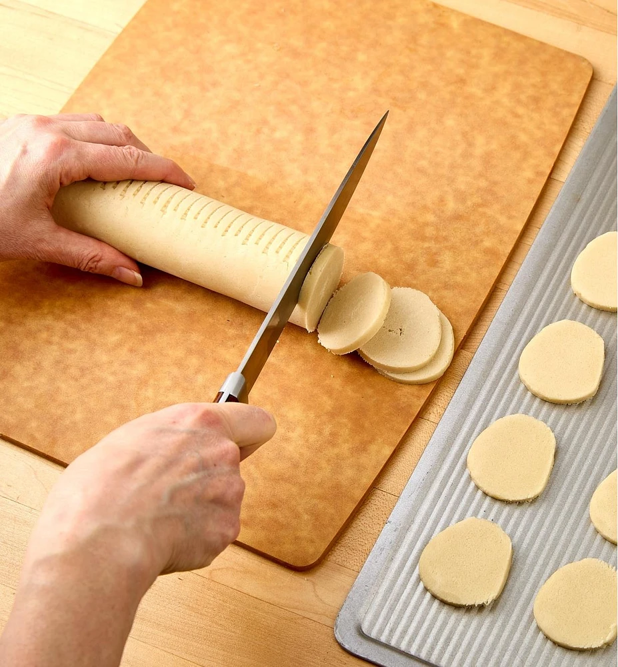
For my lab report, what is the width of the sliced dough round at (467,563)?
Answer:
To grasp the sliced dough round at (467,563), the gripper must open about 56 millimeters.
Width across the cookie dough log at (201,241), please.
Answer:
The physical width of the cookie dough log at (201,241) comes out to 54 millimeters.
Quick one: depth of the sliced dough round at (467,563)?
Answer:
The range from the camera to the sliced dough round at (467,563) is 652 millimeters.
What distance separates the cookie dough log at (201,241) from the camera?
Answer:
In camera coordinates, the cookie dough log at (201,241) has a depth of 725 millimeters.
